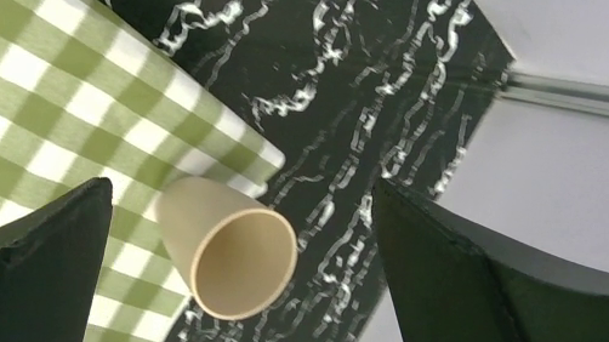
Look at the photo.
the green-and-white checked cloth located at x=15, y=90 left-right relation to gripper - left
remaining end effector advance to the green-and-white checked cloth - 13.6cm
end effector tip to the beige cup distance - 23.0cm
